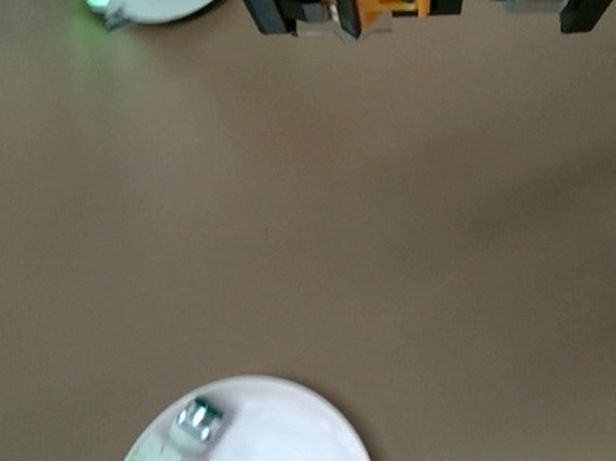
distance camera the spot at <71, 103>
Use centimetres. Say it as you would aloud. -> sixty-two centimetres
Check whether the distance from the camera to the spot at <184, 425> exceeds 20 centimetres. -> yes
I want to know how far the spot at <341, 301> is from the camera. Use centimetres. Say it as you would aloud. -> forty-five centimetres
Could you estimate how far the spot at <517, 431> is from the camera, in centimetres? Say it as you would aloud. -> thirty-eight centimetres
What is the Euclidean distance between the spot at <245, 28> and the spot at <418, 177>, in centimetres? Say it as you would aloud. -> twenty-four centimetres
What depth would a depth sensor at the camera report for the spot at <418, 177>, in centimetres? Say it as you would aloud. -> forty-eight centimetres
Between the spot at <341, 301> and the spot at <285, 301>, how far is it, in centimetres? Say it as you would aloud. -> four centimetres
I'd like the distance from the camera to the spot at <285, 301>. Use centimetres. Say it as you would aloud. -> forty-seven centimetres
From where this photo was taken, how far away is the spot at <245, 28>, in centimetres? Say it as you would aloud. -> sixty centimetres
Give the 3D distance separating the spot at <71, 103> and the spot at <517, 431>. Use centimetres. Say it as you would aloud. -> fifty centimetres
